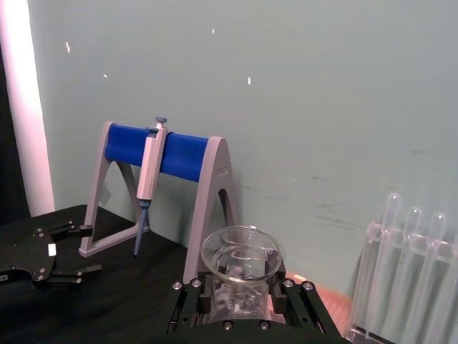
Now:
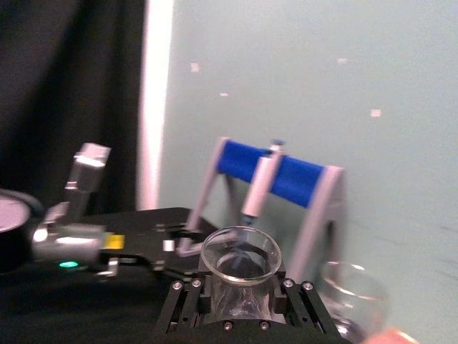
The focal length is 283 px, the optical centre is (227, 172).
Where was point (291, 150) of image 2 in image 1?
[181, 126]
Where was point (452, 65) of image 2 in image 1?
[302, 31]
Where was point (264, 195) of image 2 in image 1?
[155, 175]
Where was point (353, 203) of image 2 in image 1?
[243, 169]
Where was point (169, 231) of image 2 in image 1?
[53, 233]
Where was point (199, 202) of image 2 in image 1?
[94, 195]
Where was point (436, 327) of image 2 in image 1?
[319, 262]
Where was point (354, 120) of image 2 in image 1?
[232, 89]
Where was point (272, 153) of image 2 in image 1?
[157, 131]
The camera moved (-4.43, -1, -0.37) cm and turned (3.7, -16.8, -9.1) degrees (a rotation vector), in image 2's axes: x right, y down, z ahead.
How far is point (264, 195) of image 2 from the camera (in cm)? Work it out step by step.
In image 1: (155, 175)
Lens distortion: small
With the camera's turn undone = (155, 175) rotated by (-3.7, 16.8, 9.1) degrees = (238, 188)
Parallax in x = 238 − 264 = -26 px
Pixels from centre = 238 − 227 = 11 px
Depth = (focal length × move right − pixels from centre × move ahead) / parallax = (283 × (-4.43) − 11 × (-0.37)) / (-26) = (-1253.69 − (-4.07)) / (-26) = -1249.62 / (-26) = 48.1 cm
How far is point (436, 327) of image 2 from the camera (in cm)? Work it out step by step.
In image 1: (319, 262)
Lens distortion: small
With the camera's turn undone = (319, 262) rotated by (-3.7, 16.8, 9.1) degrees = (406, 321)
Parallax in x = 406 − 436 = -30 px
Pixels from centre = 406 − 227 = 179 px
Depth = (focal length × move right − pixels from centre × move ahead) / parallax = (283 × (-4.43) − 179 × (-0.37)) / (-30) = (-1253.69 − (-66.23)) / (-30) = -1187.46 / (-30) = 39.6 cm
